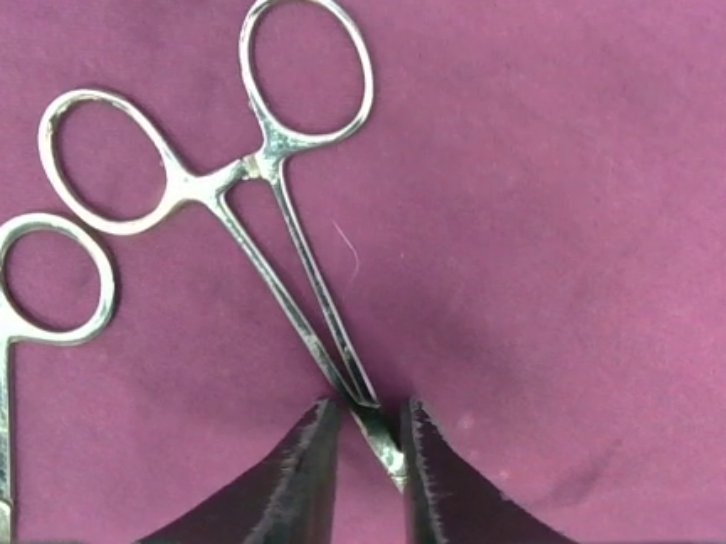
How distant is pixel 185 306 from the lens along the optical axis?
141 mm

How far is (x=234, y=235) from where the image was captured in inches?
5.33

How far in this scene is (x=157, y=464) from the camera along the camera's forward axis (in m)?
0.154

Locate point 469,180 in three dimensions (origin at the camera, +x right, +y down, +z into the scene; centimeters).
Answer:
(2.1, -1.8, 13.0)

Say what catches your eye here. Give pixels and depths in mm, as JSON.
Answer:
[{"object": "clamp", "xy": [220, 187], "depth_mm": 132}]

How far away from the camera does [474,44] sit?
122 millimetres

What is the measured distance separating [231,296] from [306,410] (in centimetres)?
2.9

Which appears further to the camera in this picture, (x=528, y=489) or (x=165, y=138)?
(x=528, y=489)

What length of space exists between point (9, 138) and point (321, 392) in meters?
0.080

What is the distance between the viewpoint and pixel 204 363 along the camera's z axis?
0.477ft

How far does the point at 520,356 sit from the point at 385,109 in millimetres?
60

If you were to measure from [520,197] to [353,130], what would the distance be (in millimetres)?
36

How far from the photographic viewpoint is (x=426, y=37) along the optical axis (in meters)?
0.122

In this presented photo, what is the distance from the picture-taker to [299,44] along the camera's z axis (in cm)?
12.3

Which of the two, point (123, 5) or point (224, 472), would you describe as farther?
point (224, 472)

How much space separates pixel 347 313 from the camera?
5.52 inches

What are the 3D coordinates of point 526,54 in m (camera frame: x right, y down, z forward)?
(0.031, -0.041, 0.122)
